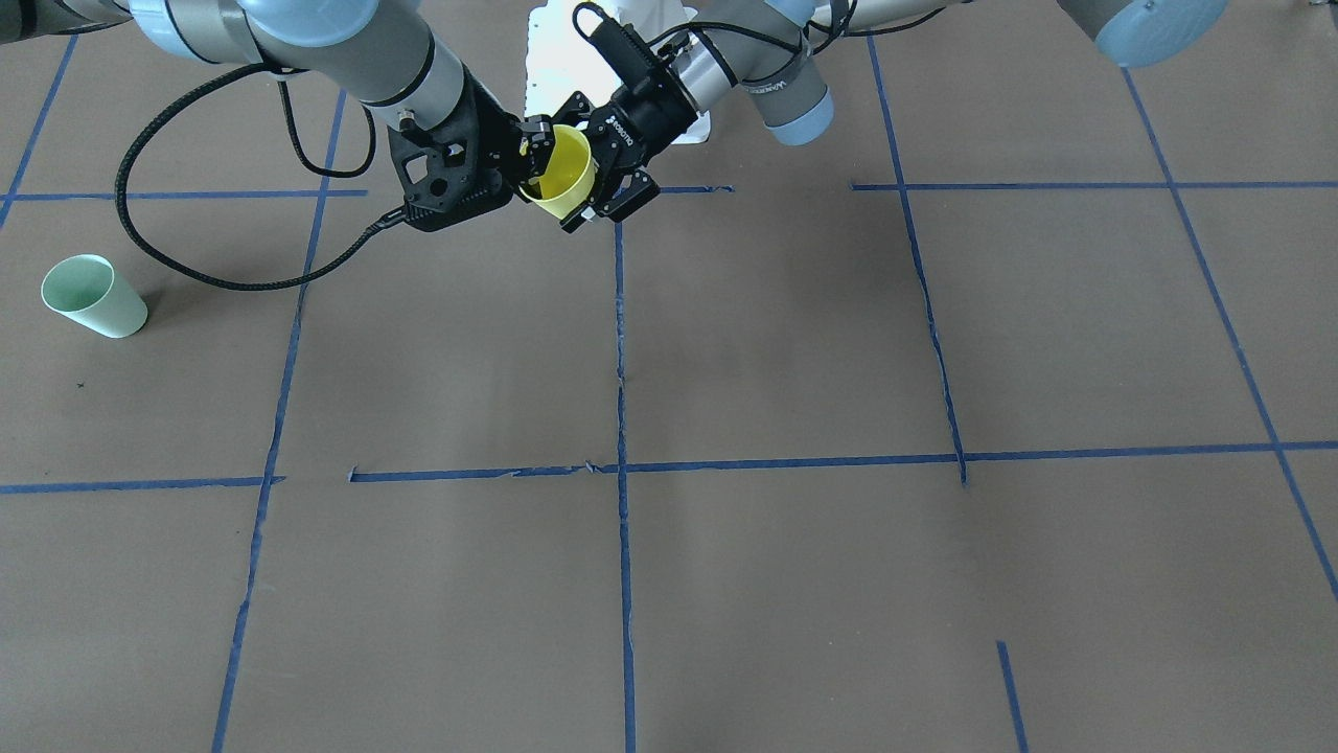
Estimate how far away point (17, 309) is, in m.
0.882
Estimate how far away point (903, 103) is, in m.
1.080
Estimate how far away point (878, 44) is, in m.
1.131
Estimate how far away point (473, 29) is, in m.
1.112
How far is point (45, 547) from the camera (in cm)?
77.3
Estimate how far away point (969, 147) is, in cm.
105.9
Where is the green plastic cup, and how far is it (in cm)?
(87, 287), 85.0 cm
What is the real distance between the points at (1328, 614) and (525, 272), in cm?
101.1
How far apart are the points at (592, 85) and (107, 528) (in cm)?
80.7
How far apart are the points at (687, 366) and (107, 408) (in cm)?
68.1
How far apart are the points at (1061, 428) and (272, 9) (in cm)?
88.8
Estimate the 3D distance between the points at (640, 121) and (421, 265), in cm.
38.6
